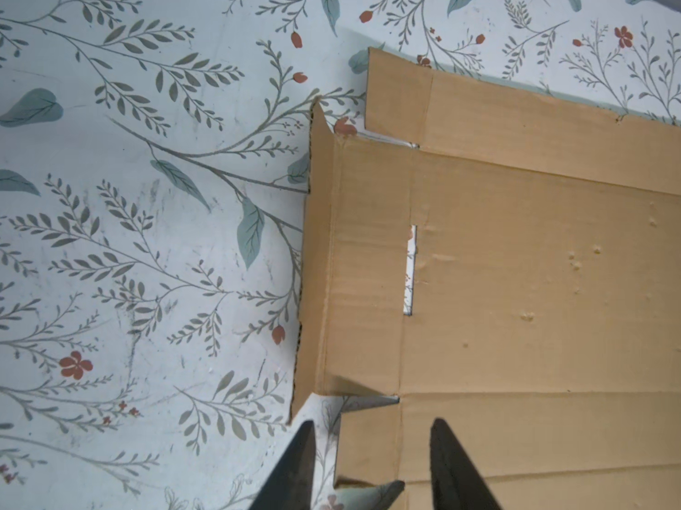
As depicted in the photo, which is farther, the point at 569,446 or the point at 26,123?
the point at 569,446

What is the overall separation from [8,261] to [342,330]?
18.4 centimetres

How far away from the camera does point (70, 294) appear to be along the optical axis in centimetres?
18.7

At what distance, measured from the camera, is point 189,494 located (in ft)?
0.61

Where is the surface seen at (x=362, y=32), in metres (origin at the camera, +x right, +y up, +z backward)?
(0.016, 0.143, -0.215)

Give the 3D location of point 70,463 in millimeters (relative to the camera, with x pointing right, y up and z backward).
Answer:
(-145, -106, -181)

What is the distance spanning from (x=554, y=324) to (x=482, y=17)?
223 millimetres

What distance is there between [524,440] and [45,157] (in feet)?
1.13

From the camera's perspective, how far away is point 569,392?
0.703ft

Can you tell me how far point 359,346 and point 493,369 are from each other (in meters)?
0.10

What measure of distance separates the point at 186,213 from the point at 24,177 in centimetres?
8.2

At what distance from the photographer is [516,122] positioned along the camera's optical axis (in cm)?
22.2

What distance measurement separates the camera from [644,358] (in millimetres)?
223

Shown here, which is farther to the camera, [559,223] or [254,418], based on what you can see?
[559,223]

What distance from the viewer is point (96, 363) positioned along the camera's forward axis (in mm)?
186

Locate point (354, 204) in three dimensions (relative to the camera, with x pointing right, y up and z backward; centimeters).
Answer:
(1.1, 3.1, -20.5)

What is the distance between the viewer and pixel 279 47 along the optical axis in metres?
0.21

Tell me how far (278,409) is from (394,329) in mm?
86

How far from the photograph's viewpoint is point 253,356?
0.19m

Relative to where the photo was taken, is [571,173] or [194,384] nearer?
[194,384]

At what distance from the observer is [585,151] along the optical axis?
8.95 inches
